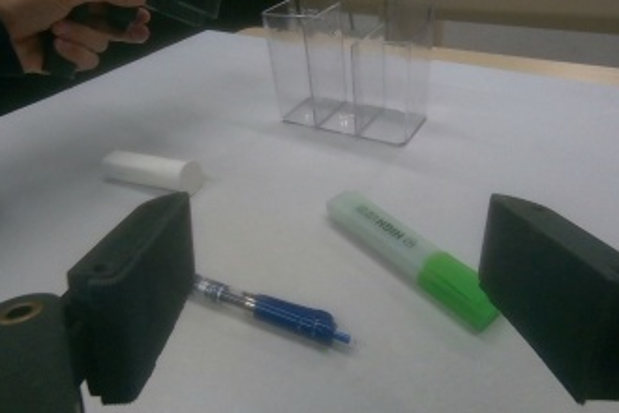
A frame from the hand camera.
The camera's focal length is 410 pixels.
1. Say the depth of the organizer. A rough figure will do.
31 centimetres.
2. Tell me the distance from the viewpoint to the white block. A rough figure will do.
32 centimetres.
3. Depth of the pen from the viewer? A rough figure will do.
21 centimetres.
